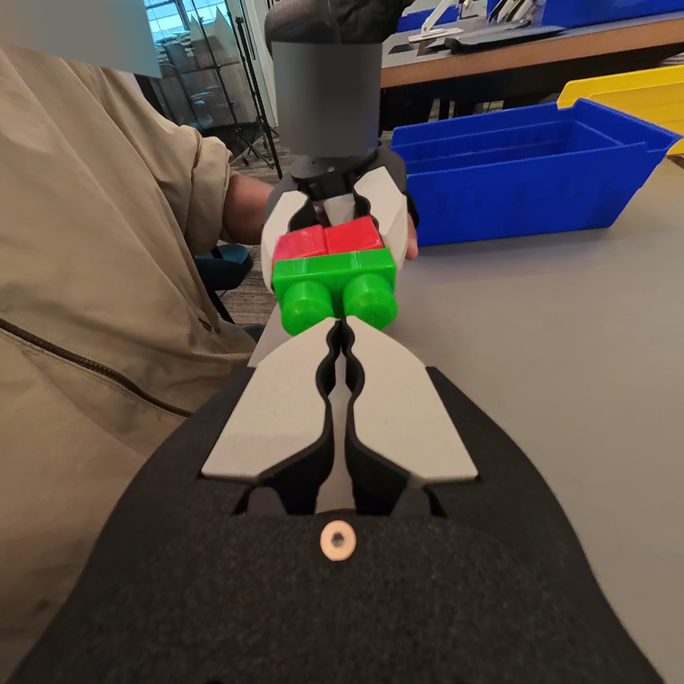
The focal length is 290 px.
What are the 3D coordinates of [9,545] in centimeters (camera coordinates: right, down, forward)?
(-20.4, 12.5, 17.6)

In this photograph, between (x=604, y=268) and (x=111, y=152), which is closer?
(x=111, y=152)

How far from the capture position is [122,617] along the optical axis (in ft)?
0.134

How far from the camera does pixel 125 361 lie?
0.271 m

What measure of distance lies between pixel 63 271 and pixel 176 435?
263mm

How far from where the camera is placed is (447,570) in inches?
1.80

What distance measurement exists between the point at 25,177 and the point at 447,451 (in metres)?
0.350

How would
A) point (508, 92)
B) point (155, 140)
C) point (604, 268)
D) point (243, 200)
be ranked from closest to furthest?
point (604, 268)
point (155, 140)
point (243, 200)
point (508, 92)

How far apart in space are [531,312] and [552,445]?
0.149 meters

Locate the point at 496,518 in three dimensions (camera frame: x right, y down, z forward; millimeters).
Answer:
(30, 35, 56)

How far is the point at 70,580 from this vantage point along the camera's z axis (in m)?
0.200

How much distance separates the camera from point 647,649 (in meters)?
0.146

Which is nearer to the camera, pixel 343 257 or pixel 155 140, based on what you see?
pixel 343 257

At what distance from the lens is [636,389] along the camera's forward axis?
23.5cm

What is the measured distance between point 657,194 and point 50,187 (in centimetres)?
73.0

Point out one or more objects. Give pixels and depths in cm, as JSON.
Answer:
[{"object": "blue bin", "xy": [518, 192], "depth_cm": 34.7}, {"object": "tan jacket", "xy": [74, 258], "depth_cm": 24.4}, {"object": "green block", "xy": [335, 286], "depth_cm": 14.6}, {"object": "grey desk", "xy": [537, 370], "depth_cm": 26.0}, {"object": "yellow bin", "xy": [629, 92], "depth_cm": 43.1}]

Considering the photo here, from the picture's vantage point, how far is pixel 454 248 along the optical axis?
15.88 inches

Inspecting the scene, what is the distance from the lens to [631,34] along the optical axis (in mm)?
507
